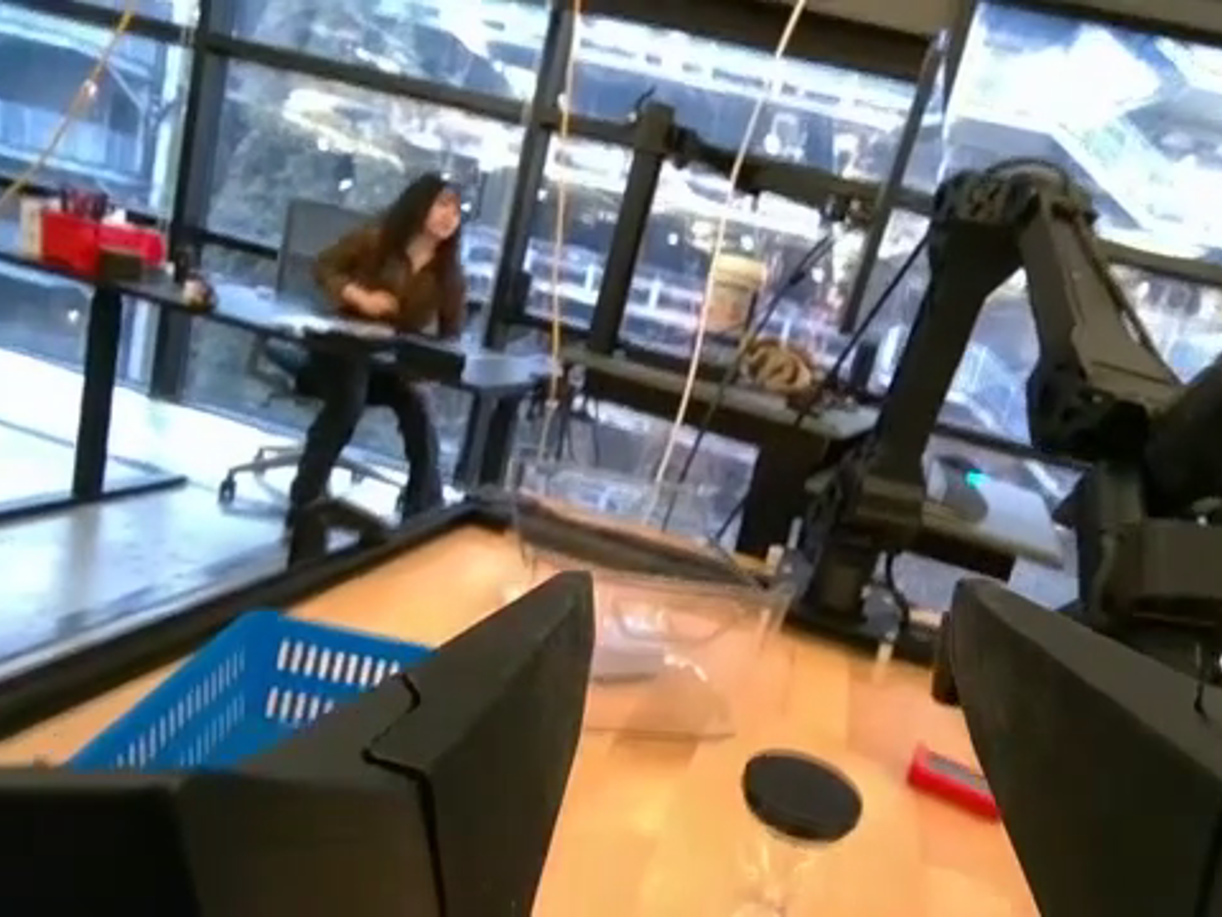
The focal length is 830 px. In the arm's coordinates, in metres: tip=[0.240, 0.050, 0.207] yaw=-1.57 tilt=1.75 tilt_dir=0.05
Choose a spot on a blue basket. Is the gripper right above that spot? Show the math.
Blue basket: pixel (281, 666)
Where the gripper would land: below the picture
Error right in the picture: about -0.179 m
Error up in the picture: about 0.293 m
Picture right, in the arm's axes = (cos(yaw), sin(yaw)) = (cos(-1.57), sin(-1.57)) = (0.001, -1.000)
Picture up, in the arm's axes = (-sin(yaw), cos(yaw)) = (1.000, 0.001)
Move = error right * picture right + error up * picture up = -0.179 * (0.001, -1.000) + 0.293 * (1.000, 0.001) = (0.293, 0.179) m
Target = tip + move = (0.240, 0.050) + (0.293, 0.179) = (0.533, 0.229) m
Length of the move = sqrt(0.293^2 + 0.179^2) = 0.343 m
Lined up (within 0.02 m)? 0.343 >= 0.02, so no
